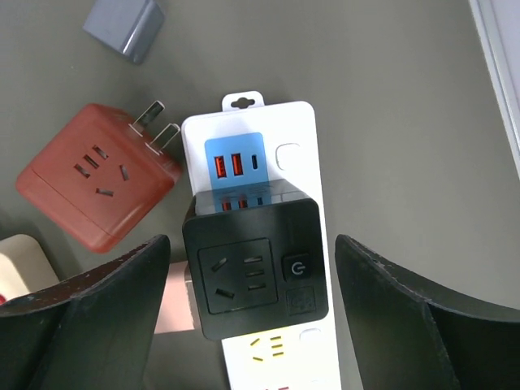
Question: Which one's nearer to the gripper jaws — the red cube adapter at x=101, y=174 or the white power strip at x=307, y=365?
Answer: The red cube adapter.

